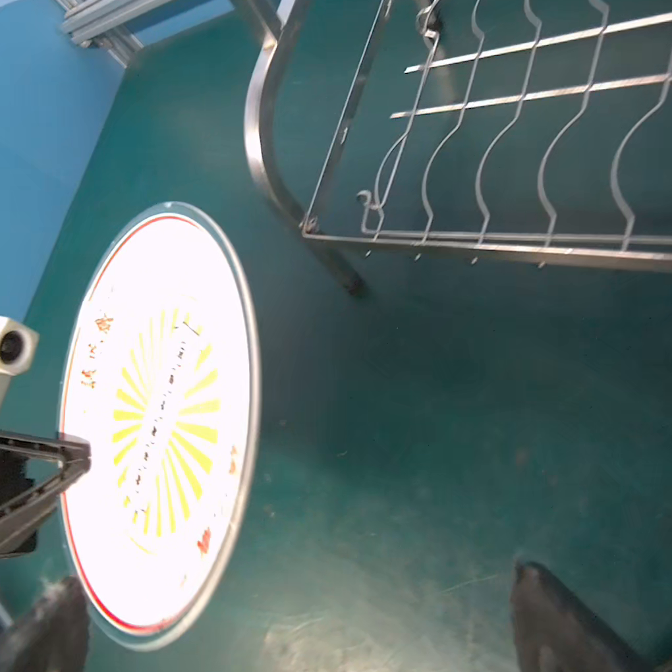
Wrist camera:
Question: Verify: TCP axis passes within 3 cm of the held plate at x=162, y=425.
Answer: no

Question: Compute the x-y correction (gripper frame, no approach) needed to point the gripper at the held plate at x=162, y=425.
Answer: left: 60 mm, then down: 48 mm

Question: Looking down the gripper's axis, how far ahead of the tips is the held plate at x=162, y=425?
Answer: around 120 mm

